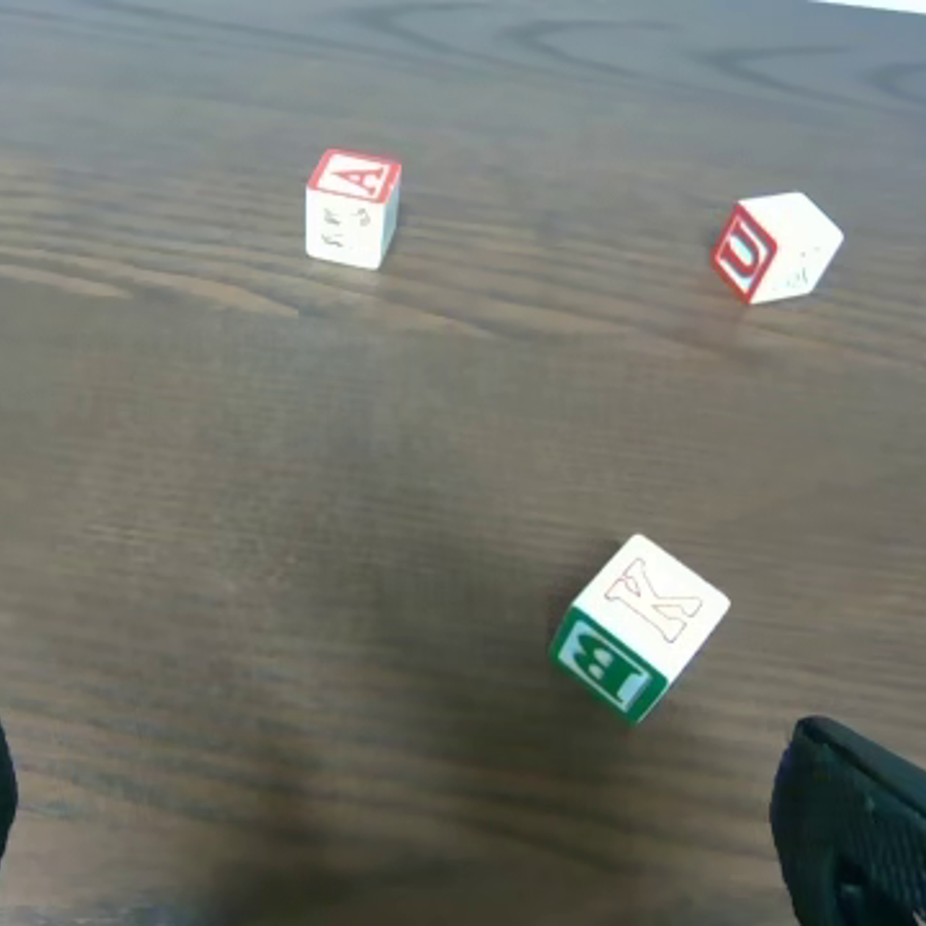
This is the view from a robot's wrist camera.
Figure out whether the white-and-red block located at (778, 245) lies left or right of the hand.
Right!
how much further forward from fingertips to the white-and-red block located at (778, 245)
Approximately 24.4 cm.
